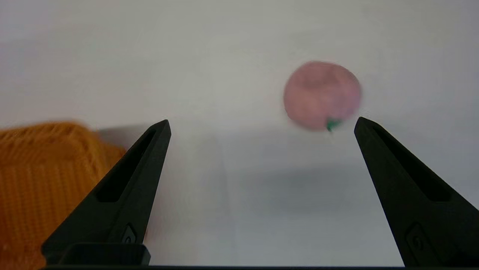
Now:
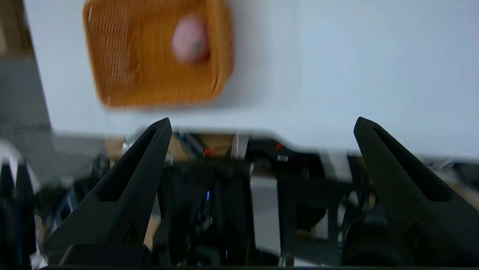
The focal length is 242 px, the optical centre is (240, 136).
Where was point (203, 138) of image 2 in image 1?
out of view
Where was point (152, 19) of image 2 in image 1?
[4, 160]
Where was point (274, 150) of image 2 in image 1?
out of view
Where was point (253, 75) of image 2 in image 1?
[174, 243]
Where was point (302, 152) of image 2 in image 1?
out of view
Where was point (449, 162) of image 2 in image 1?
out of view
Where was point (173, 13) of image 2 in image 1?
[41, 155]
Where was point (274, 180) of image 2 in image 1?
out of view
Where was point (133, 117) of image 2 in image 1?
out of view
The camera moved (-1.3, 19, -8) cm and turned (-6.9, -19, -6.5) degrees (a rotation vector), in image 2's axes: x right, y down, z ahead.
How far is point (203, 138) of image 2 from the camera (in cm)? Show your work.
In image 1: out of view, so can't triangulate
Estimated depth: about 48.6 cm
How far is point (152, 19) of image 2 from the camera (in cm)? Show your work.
In image 1: (4, 160)
Lens distortion: small
With the camera's turn undone = (4, 160) rotated by (6.9, 19, 6.5) degrees = (126, 111)
Shift in y = 111 - 19 = 92 px
Pixels from centre = 111 - 136 = -25 px
Depth = (focal length * move down - pixels from centre * move ahead) / shift = (242 * 19 - (-25) * (-8)) / 92 = (4598 - 200) / 92 = 4398 / 92 = 47.8 cm
